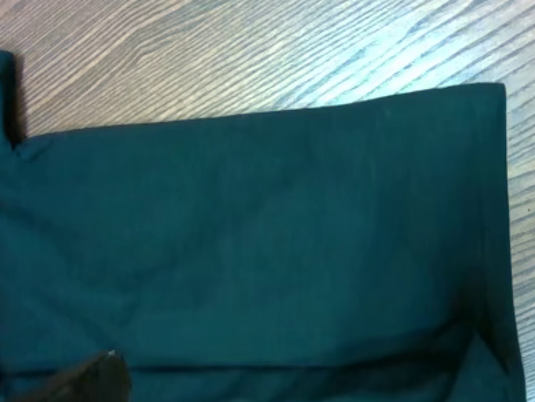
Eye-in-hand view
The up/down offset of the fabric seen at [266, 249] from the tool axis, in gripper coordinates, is 9.0 cm down.
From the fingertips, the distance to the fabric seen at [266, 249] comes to 23.8 cm.
